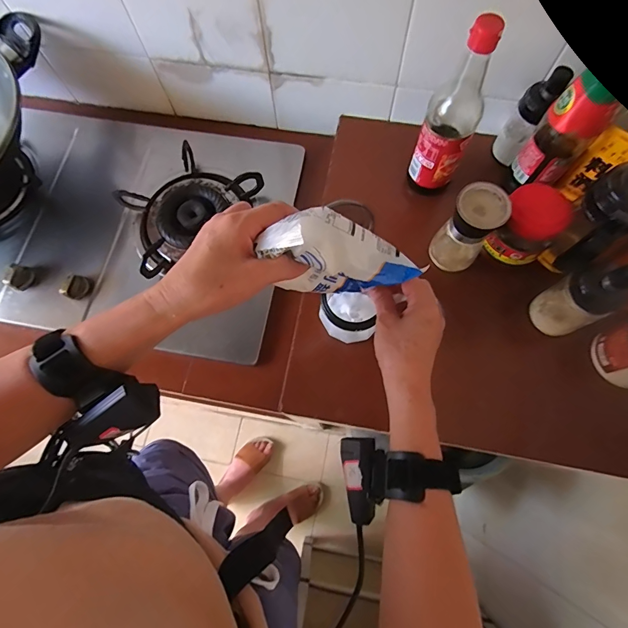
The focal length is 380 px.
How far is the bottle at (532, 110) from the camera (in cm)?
55.8
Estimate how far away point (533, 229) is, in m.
0.454
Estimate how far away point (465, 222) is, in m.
0.474
